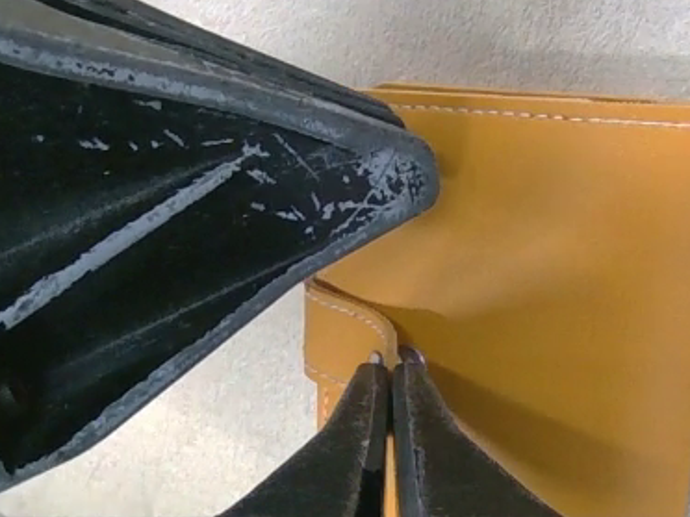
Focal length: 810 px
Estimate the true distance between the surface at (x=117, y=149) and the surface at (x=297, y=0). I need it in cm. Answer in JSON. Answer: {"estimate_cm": 8.1}
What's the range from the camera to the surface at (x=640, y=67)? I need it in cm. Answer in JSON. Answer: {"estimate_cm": 13.7}
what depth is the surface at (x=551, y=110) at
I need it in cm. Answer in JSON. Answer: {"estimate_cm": 13.2}
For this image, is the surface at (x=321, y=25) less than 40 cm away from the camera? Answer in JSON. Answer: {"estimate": true}
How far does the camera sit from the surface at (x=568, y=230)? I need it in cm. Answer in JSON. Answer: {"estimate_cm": 13.4}
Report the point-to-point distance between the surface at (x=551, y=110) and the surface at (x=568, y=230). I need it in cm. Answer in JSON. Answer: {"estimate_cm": 2.0}
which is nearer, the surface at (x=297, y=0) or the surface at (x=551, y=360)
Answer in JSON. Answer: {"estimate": "surface at (x=551, y=360)"}
